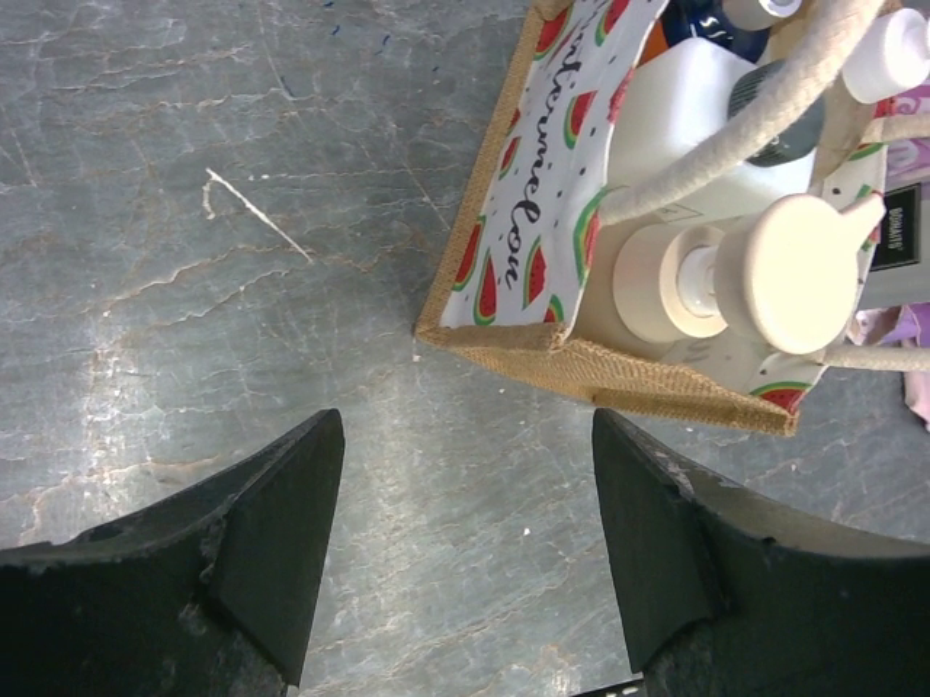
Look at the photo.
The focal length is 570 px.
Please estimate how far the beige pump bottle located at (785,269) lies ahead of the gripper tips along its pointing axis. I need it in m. Around 0.041 m to go.
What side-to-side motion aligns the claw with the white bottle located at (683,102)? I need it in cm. 7.8 cm to the right to line up with the white bottle located at (683,102).
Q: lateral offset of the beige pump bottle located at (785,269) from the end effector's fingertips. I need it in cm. From here, 9.3 cm to the right.
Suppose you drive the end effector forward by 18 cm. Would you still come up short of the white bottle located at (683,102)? no
